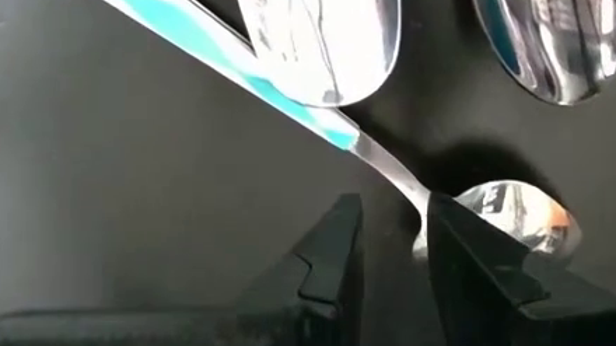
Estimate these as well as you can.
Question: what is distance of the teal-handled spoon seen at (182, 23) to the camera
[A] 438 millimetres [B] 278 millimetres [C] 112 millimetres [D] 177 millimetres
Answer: C

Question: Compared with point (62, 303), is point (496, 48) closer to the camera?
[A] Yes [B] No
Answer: A

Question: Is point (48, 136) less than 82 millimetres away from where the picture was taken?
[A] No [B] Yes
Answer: A

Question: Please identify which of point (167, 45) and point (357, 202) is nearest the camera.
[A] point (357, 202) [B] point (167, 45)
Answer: A

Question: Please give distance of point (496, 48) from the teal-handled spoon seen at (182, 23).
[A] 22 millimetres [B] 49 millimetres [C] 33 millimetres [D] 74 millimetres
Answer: D

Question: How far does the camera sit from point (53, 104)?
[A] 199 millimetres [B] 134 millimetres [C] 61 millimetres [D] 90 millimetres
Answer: B

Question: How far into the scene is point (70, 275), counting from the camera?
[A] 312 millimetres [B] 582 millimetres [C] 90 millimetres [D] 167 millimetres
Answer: D

